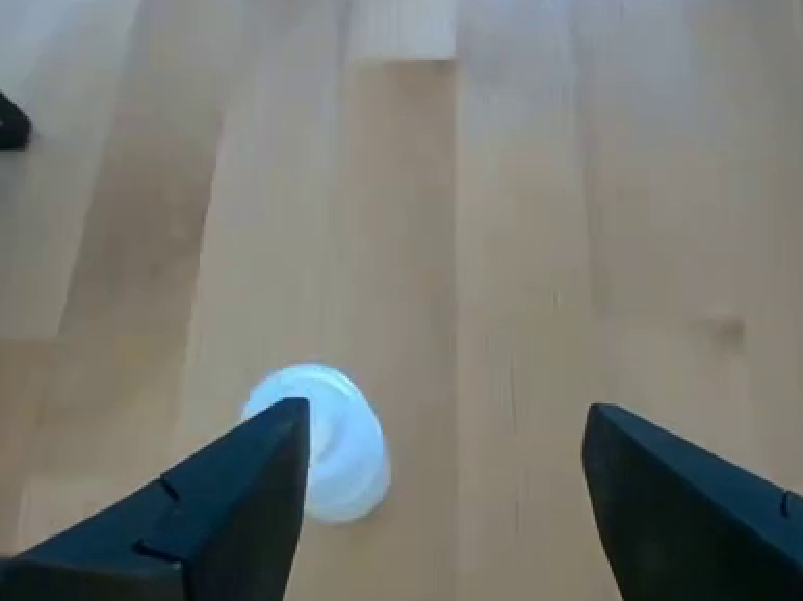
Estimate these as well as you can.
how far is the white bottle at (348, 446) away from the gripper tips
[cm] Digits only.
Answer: 6.3
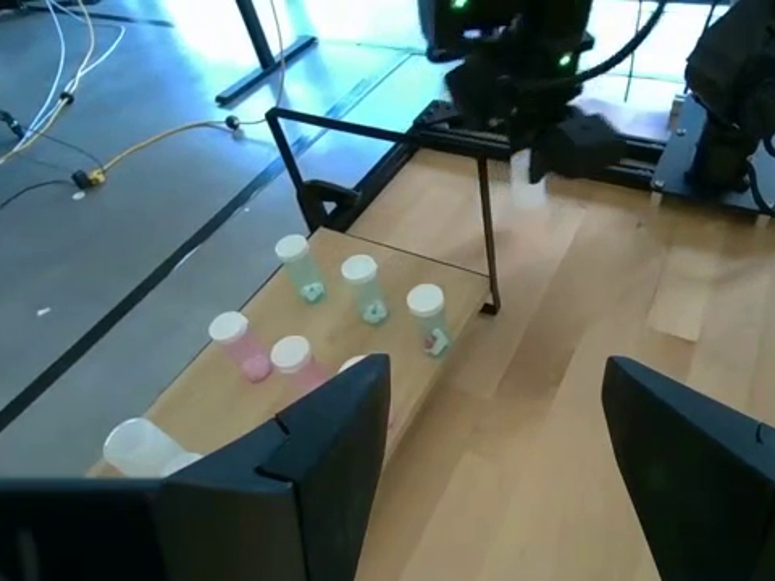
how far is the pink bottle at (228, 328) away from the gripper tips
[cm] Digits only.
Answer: 32.0
